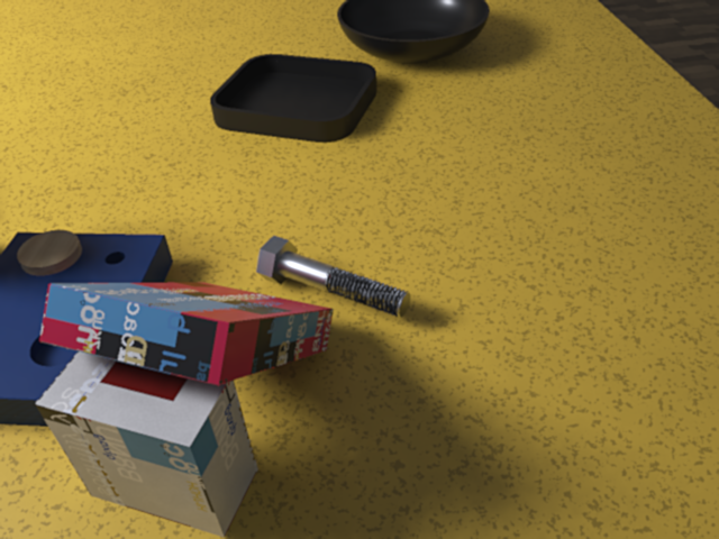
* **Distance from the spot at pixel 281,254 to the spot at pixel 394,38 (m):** 0.35 metres
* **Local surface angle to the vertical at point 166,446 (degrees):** 1 degree
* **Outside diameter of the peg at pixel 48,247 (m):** 0.04 metres
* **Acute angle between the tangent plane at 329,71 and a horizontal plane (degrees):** 89 degrees
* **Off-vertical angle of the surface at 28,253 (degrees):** 90 degrees
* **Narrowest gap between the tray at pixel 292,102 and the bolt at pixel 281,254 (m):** 0.14 metres
